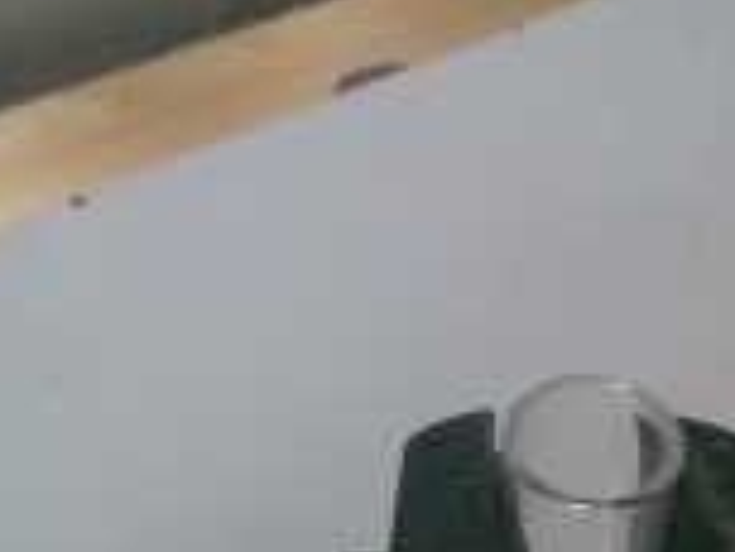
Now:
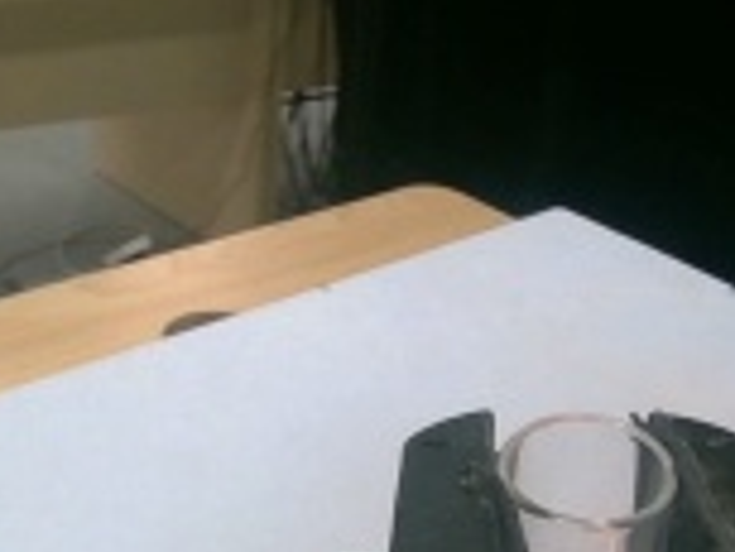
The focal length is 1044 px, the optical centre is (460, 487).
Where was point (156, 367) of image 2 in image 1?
[327, 130]
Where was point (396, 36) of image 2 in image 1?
out of view
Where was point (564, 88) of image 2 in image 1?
out of view
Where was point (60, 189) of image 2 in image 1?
out of view
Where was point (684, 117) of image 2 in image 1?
out of view
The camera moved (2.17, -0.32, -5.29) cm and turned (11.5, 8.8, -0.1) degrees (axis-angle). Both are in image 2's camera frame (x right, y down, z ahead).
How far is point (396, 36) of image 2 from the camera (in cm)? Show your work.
Match in image 1: out of view, so can't triangulate
Depth ≈ 139.1 cm
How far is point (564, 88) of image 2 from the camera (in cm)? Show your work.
Match in image 1: out of view, so can't triangulate
Depth ≈ 134.8 cm
